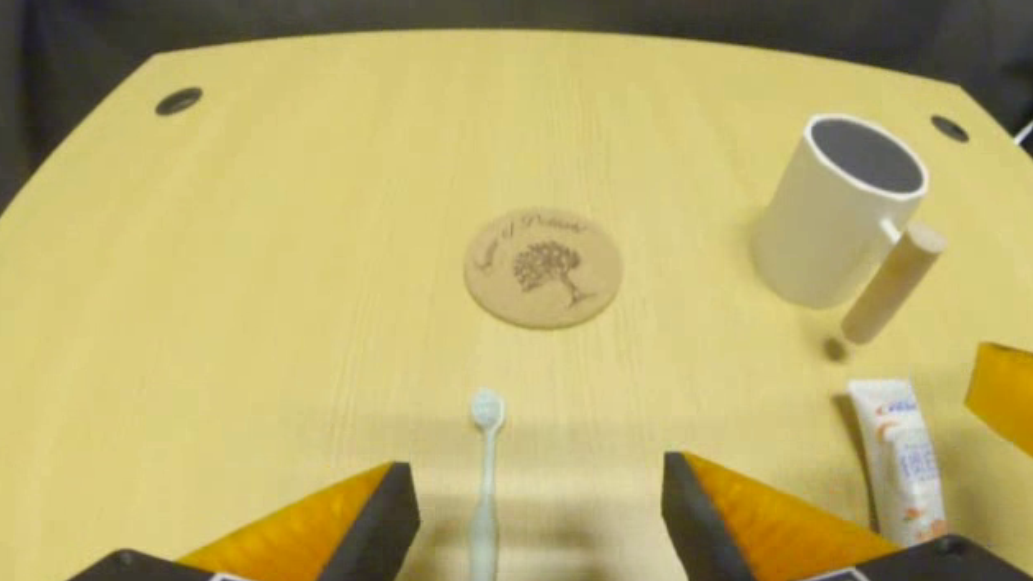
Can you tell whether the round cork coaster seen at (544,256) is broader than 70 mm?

yep

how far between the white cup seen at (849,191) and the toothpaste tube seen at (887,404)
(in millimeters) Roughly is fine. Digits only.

140

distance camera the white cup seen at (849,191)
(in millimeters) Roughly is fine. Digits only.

258

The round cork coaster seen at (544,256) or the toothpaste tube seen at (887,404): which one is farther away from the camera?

round cork coaster

